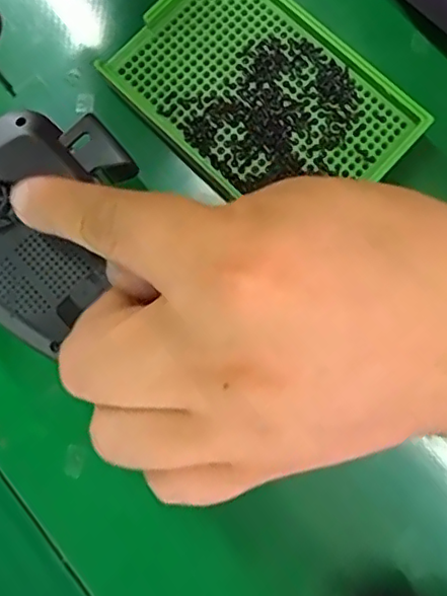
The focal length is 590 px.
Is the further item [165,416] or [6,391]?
[6,391]

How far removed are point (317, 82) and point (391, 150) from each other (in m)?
0.048

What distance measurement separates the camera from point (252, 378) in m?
0.159

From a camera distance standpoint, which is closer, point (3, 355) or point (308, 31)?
point (308, 31)

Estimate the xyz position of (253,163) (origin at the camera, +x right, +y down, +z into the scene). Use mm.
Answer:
(14, -64, 273)

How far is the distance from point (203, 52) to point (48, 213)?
138mm

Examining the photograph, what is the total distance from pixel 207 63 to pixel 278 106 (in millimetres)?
42

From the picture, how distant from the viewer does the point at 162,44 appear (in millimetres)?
276

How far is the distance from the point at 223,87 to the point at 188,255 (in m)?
0.149

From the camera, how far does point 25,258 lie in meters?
0.230

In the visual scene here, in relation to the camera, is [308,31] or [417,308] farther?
[308,31]

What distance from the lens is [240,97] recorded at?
0.273m

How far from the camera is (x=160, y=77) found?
0.905 feet

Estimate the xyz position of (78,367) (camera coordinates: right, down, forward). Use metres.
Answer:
(-0.039, 0.017, 0.171)

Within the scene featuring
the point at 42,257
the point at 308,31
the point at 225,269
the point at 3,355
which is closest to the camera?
the point at 225,269

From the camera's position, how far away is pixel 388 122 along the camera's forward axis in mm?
270

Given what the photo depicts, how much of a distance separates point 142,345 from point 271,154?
13.9cm

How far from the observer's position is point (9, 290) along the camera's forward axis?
0.756 feet

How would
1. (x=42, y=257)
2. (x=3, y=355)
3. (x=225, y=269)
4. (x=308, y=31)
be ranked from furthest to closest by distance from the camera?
(x=3, y=355), (x=308, y=31), (x=42, y=257), (x=225, y=269)

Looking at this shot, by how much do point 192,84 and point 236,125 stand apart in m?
0.031

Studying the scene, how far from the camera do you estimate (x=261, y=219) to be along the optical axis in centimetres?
15.7

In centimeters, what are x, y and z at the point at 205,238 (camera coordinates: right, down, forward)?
(-0.5, -1.6, 15.6)

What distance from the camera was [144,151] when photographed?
41.5 centimetres
